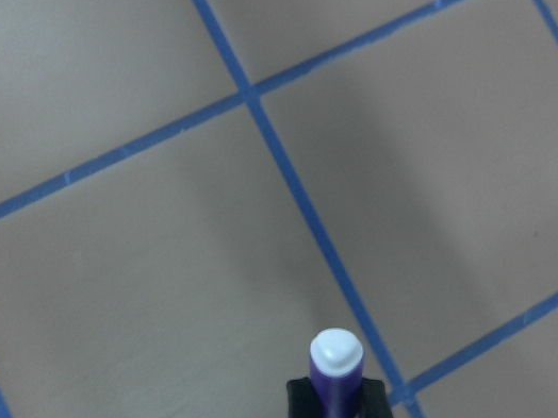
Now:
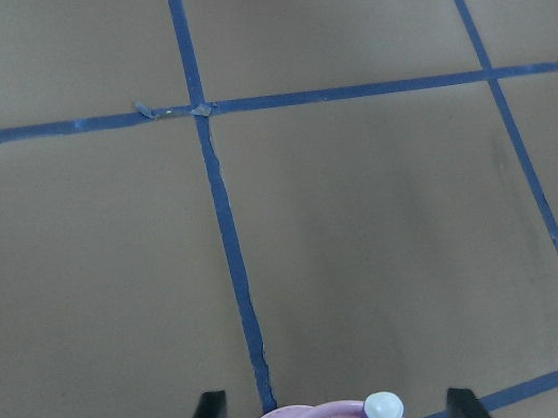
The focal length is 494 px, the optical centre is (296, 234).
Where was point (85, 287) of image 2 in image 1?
[491, 132]
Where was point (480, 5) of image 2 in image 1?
out of view
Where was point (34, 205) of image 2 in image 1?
[433, 80]
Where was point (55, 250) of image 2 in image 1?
[460, 109]
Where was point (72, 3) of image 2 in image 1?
out of view
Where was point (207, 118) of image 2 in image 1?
out of view
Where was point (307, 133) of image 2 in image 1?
out of view
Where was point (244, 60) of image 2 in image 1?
out of view
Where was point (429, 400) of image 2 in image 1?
out of view
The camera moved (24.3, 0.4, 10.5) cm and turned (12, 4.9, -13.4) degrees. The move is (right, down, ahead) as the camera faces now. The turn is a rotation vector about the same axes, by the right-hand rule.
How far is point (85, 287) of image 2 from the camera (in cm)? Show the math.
Match in image 1: (491, 132)
Lens distortion: small
With the camera's turn undone = (491, 132) rotated by (-12, -4.9, 13.4) degrees = (448, 278)
Parallax in x = 448 - 85 = 363 px
Pixels from centre = 448 - 296 = 152 px
Depth = (focal length × move right - pixels from centre × move ahead) / parallax = (494 × 24.3 - 152 × 10.5) / 363 = (12004.2 - 1596) / 363 = 10408.2 / 363 = 28.7 cm
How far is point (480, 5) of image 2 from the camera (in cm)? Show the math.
Match in image 1: out of view, so can't triangulate
Estimated depth ≈ 42.8 cm
